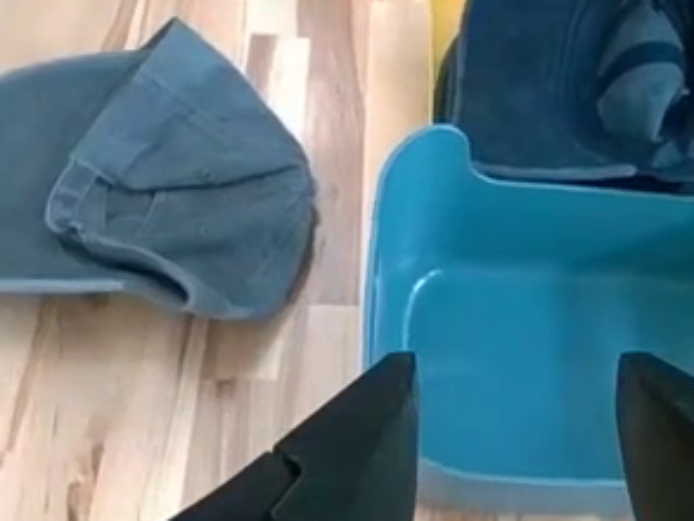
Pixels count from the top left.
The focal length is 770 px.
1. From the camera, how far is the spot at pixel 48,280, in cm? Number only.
42.4
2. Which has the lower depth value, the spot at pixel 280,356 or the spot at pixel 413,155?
spot at pixel 413,155
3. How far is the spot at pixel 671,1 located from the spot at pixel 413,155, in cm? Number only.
21.8
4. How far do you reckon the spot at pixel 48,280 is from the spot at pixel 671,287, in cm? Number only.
36.6
